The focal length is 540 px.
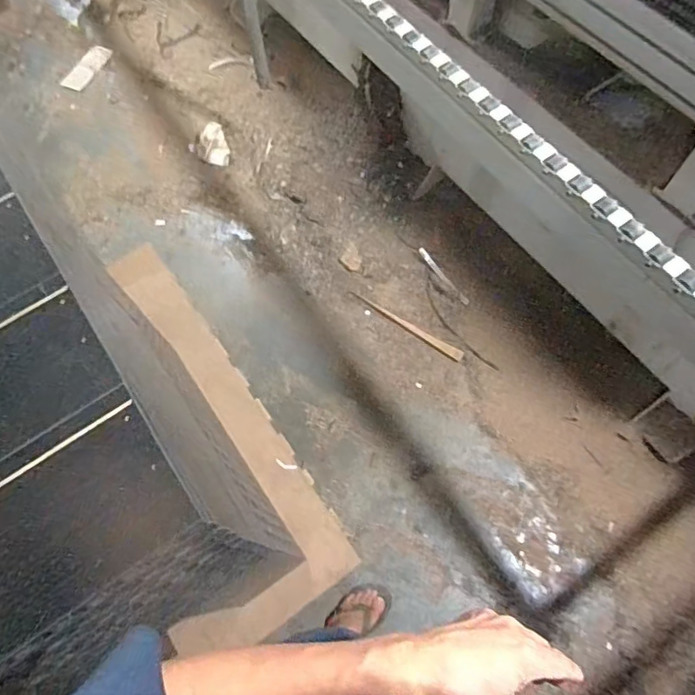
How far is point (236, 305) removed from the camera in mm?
1832

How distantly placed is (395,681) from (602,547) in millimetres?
1303

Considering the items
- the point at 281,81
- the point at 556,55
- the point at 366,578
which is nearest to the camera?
the point at 556,55

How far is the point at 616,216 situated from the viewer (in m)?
0.74

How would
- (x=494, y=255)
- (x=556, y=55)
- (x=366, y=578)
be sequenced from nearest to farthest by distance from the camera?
(x=556, y=55) → (x=366, y=578) → (x=494, y=255)

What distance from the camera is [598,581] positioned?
4.760 feet

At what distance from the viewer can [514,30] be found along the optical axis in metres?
1.31

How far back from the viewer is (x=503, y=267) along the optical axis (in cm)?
172.0

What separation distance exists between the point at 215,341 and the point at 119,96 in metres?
1.34

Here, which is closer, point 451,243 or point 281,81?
point 451,243

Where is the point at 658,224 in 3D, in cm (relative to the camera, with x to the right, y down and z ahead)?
(65.9, -26.0, 113.4)

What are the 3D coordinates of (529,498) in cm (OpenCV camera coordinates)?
(51.5, 42.6, 151.5)

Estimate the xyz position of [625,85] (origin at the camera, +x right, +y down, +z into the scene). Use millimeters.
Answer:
(614, -580, 1184)

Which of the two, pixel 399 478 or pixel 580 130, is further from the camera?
pixel 399 478

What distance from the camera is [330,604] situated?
1433 millimetres

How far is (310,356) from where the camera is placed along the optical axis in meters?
1.71

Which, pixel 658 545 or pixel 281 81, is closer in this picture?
pixel 658 545

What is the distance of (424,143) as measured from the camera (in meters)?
1.78

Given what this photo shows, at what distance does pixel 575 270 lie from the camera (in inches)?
61.83

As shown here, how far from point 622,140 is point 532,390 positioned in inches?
28.40

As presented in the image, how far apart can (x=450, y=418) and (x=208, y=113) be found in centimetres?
154.6

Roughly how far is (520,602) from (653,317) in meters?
0.83

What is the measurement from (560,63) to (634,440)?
104.8 cm
